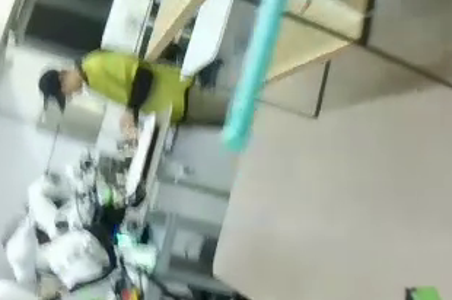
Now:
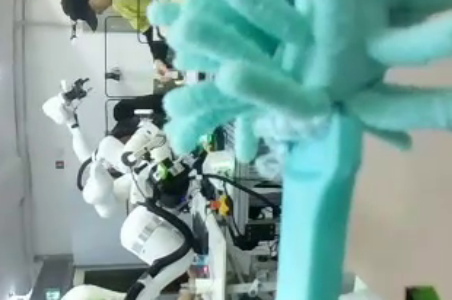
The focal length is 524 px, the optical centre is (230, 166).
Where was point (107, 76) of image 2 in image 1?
[46, 174]
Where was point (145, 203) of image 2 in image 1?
[81, 229]
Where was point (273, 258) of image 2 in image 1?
out of view
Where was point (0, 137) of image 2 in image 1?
out of view
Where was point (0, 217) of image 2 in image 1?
out of view
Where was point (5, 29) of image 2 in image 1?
out of view
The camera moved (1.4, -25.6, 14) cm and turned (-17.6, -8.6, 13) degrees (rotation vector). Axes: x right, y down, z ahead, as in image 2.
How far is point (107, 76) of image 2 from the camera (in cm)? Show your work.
In image 1: (46, 174)
Lens distortion: too large to triangulate
Depth ≈ 565.5 cm
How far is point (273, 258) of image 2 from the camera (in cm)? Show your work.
In image 1: out of view, so can't triangulate
Depth ≈ 257.3 cm
